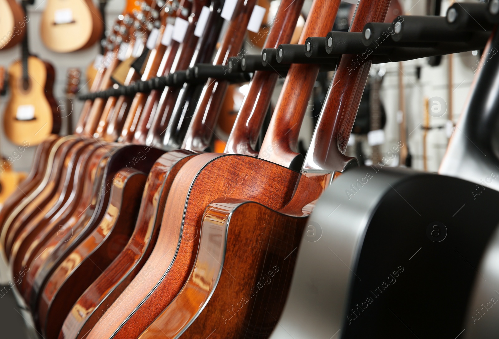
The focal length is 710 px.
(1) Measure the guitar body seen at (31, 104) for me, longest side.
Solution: 0.48 m
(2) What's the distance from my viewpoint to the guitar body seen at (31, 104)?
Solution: 3.92 m
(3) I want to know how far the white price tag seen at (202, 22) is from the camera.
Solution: 1.81 m
